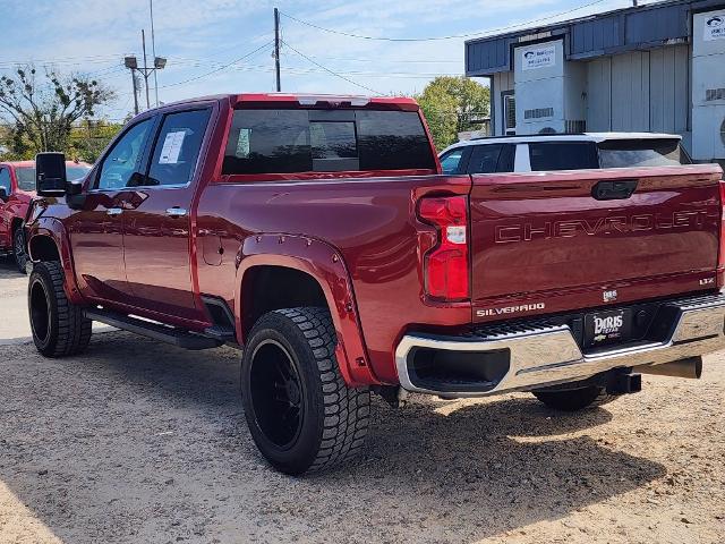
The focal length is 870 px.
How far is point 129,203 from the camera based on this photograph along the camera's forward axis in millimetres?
5672

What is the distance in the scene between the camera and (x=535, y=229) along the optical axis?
141 inches

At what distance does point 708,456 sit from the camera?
4.36 metres

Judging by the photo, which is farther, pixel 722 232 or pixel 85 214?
pixel 85 214

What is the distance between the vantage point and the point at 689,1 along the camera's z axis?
17.4 meters

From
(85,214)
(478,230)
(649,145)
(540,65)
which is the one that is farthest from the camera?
(540,65)

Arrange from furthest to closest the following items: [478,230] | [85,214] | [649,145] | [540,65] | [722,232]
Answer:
[540,65]
[649,145]
[85,214]
[722,232]
[478,230]

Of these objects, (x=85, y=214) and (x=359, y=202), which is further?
(x=85, y=214)

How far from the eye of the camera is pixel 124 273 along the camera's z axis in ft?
19.2

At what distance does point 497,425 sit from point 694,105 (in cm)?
1440

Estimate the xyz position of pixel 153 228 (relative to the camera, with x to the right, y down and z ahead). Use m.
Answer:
(-1.29, -0.27, 5.38)

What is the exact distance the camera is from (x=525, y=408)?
533 cm

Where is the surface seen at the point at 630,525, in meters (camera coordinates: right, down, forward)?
(1.10, 1.04, 3.57)

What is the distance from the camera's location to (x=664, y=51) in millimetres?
18812

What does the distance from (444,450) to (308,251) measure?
4.48 feet

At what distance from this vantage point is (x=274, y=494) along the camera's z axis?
4016 millimetres

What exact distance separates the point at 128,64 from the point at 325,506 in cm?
4564

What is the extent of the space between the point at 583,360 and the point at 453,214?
856 millimetres

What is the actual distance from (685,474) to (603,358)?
89 centimetres

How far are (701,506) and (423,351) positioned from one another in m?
1.41

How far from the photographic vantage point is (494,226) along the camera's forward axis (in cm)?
348

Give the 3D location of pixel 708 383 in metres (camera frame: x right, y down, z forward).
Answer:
(2.29, 0.74, 5.76)

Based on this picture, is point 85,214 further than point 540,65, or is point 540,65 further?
point 540,65
